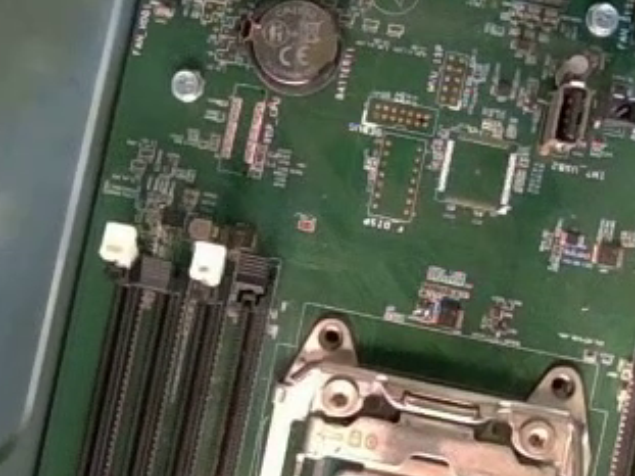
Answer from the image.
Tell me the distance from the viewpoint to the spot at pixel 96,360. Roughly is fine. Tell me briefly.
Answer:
197 millimeters.
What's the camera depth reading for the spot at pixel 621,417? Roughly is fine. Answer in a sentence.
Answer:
The depth is 187 millimeters.
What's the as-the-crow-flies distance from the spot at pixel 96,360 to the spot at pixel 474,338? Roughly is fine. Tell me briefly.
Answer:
Roughly 91 millimeters.
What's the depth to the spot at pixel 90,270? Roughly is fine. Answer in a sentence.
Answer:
The depth is 197 millimeters.
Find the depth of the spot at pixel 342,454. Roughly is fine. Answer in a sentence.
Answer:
The spot at pixel 342,454 sits about 185 millimeters away.
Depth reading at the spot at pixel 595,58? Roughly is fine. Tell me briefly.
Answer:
190 millimeters.
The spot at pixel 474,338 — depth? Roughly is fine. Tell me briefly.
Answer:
Depth: 190 millimeters.
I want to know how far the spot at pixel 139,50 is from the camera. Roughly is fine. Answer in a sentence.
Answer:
I'd say 199 millimeters.
